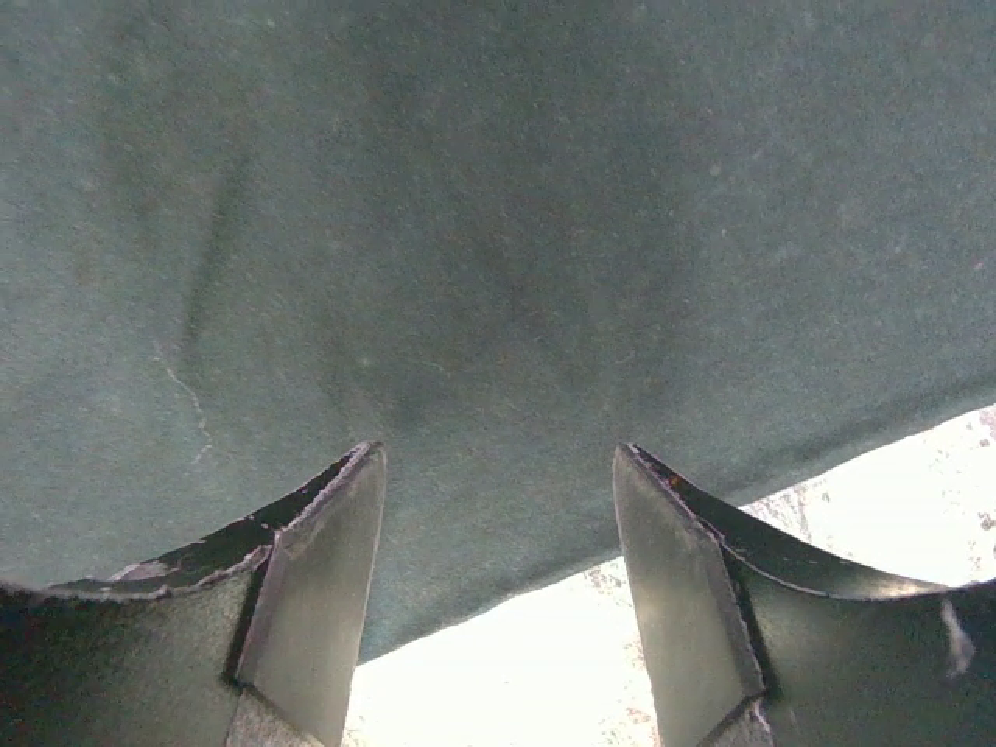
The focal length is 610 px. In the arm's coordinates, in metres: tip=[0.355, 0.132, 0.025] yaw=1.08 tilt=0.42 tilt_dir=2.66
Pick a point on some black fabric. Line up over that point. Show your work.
Black fabric: pixel (500, 240)
Spot straight below the gripper: (497, 427)
Gap right in the image ~ 0.001 m
Gap up in the image ~ 0.051 m
Image right, in the arm's axes = (cos(yaw), sin(yaw)) = (cos(1.08), sin(1.08)) = (0.471, 0.882)
Image up, in the arm's axes = (-sin(yaw), cos(yaw)) = (-0.882, 0.471)
Move = gap right * image right + gap up * image up = 0.001 * (0.471, 0.882) + 0.051 * (-0.882, 0.471) = (-0.045, 0.025) m
Target = tip + move = (0.355, 0.132) + (-0.045, 0.025) = (0.310, 0.157) m
Distance to move = sqrt((-0.045)**2 + 0.025**2) = 0.051 m
Lined up already (within 0.02 m)? 0.051 >= 0.02, so no
